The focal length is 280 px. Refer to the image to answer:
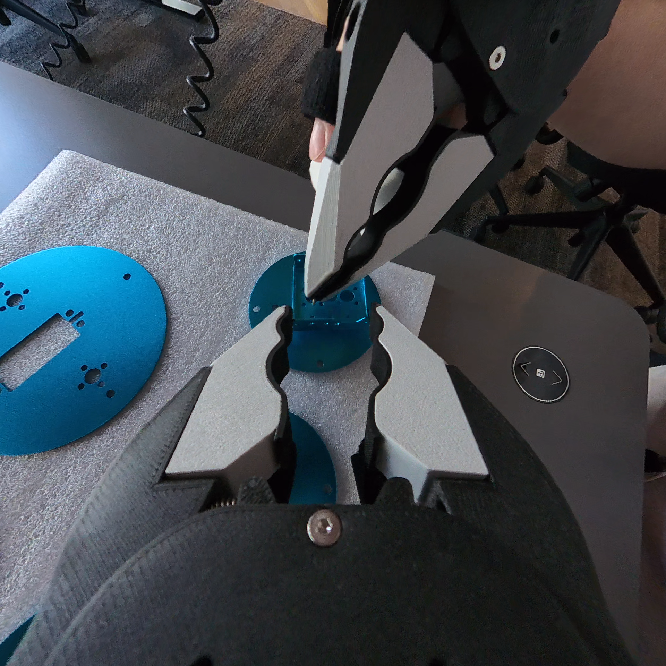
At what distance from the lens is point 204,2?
0.462m

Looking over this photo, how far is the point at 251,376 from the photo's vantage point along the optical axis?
0.293 ft

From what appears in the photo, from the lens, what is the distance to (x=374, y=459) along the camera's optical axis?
0.075 metres

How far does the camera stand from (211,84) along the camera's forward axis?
49.00 inches

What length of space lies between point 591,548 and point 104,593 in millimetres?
203

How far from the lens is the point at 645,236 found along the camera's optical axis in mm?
1121

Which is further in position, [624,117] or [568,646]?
[624,117]

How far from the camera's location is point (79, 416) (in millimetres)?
142

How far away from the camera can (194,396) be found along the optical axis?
0.270 feet

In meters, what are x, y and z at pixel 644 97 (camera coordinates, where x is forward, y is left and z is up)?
(0.187, -0.208, 0.157)

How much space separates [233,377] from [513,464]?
7.9 centimetres

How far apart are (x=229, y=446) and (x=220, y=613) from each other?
0.104ft

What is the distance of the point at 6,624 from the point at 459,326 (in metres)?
0.256

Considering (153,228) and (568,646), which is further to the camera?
(153,228)

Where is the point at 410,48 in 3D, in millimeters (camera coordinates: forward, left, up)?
(89, -25, 90)

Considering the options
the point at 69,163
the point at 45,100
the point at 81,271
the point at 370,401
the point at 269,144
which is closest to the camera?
the point at 370,401

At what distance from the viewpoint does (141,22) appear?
136.2cm
